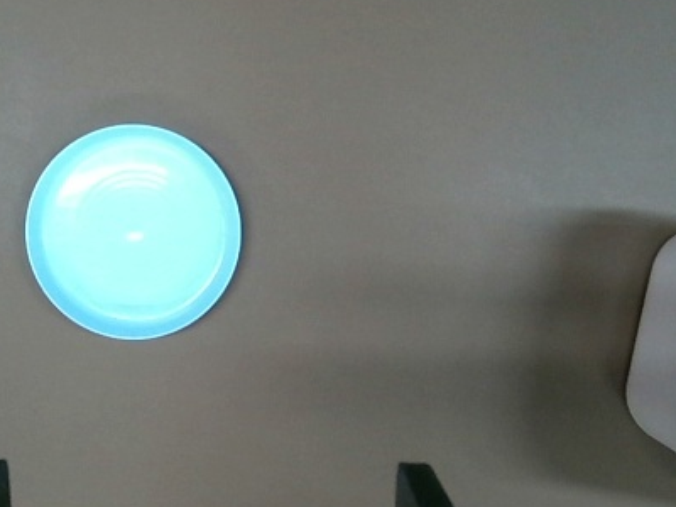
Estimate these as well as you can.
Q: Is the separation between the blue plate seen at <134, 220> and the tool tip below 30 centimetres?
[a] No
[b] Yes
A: a
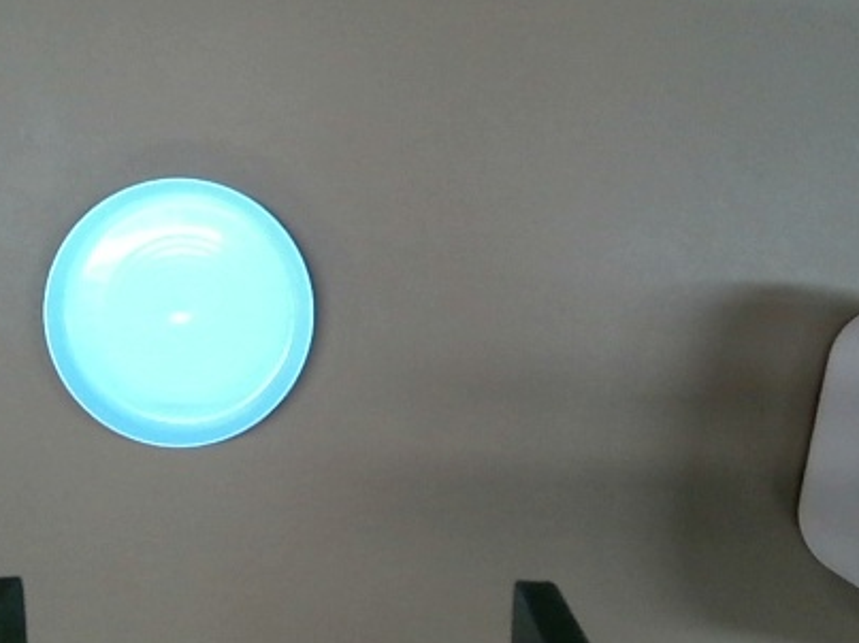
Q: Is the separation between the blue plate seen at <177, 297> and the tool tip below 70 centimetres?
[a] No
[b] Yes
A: b
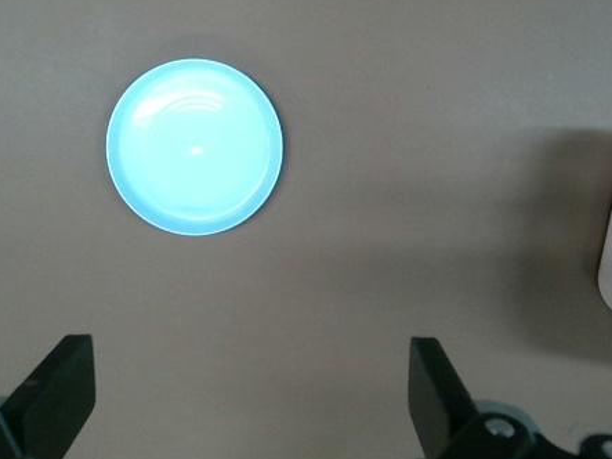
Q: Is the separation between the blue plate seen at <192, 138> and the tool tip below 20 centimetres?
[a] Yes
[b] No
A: b
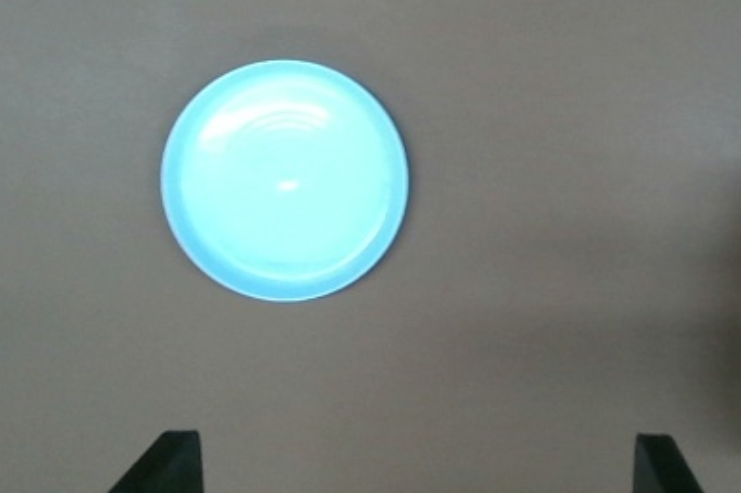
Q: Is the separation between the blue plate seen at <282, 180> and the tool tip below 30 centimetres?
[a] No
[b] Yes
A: a
